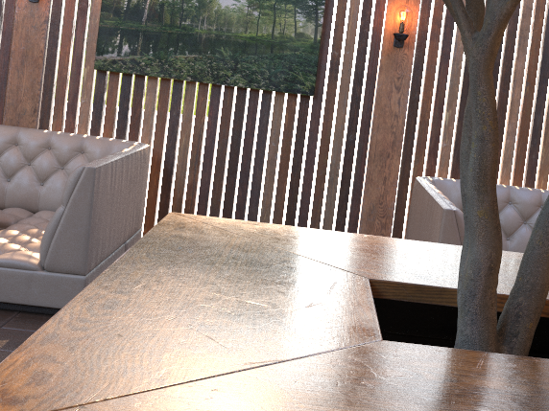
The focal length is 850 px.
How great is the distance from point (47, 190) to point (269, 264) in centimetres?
433

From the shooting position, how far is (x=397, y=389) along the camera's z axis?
57.3 inches

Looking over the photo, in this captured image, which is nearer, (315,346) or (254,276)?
(315,346)

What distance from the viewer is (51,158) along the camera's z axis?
6301mm

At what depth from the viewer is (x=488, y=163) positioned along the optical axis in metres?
1.80

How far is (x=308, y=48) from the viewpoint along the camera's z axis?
20.5ft

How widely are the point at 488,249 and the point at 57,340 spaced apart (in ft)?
2.97

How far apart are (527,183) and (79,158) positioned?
11.0ft

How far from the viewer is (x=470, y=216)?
185cm

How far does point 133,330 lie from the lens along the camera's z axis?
1625 millimetres

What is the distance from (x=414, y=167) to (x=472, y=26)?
4.69m

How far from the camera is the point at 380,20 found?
20.5 feet

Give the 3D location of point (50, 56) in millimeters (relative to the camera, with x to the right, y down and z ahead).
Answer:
(-1676, -1126, 6441)

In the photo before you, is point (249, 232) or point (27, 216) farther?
point (27, 216)

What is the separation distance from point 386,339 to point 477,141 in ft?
3.42

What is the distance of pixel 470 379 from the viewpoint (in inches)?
60.5

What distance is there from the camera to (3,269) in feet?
16.0

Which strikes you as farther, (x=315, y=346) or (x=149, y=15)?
(x=149, y=15)

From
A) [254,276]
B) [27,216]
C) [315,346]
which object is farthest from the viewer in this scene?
[27,216]

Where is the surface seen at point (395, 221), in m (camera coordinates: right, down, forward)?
(0.93, 0.12, 6.48)

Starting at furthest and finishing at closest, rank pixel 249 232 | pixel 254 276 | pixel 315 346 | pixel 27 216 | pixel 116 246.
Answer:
pixel 27 216 > pixel 116 246 > pixel 249 232 > pixel 254 276 > pixel 315 346

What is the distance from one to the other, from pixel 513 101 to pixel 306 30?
1.66 meters

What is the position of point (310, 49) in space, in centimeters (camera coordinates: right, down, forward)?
(27, -116, 625)
